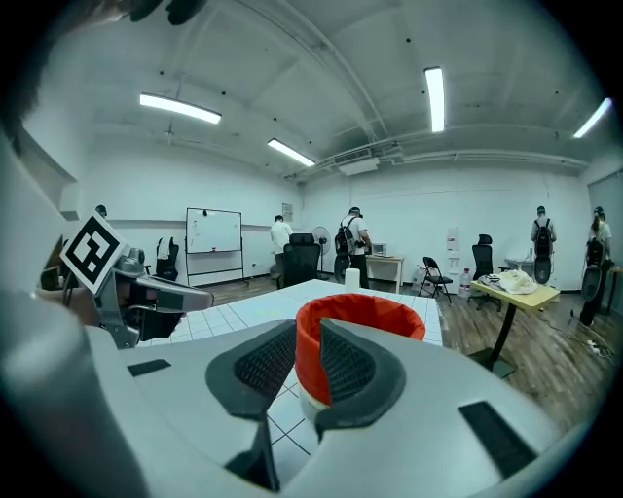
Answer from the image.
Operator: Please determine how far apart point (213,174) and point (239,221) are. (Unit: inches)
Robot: 50.3 in
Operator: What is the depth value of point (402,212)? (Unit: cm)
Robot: 301.7 cm
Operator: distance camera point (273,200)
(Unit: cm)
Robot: 416.7 cm
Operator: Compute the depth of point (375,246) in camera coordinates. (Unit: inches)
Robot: 109.4 in
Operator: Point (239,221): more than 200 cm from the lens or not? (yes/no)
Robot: yes
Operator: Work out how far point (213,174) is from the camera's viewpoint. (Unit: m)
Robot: 2.846 m
